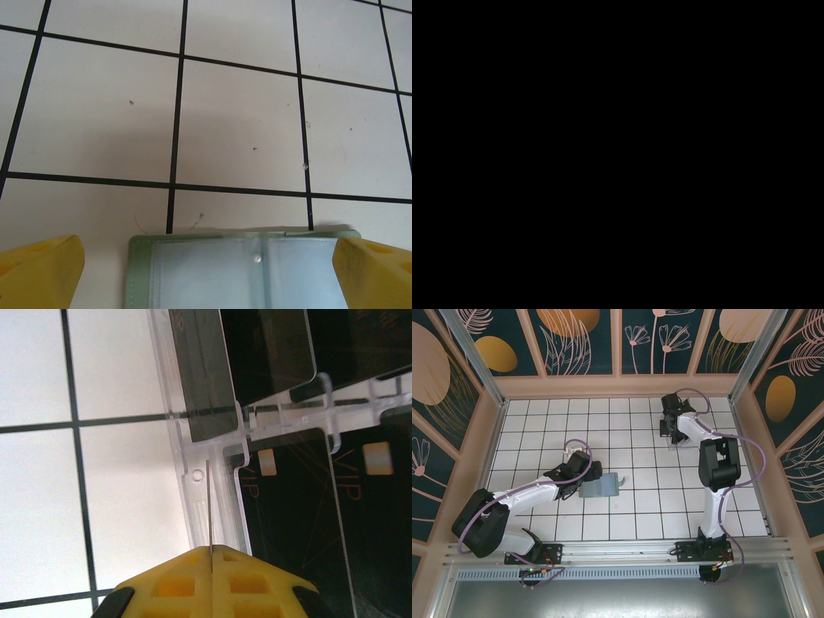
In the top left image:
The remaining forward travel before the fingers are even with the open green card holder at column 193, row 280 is 36 millimeters.
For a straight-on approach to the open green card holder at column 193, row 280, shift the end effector 9 millimeters left and 64 millimeters down.
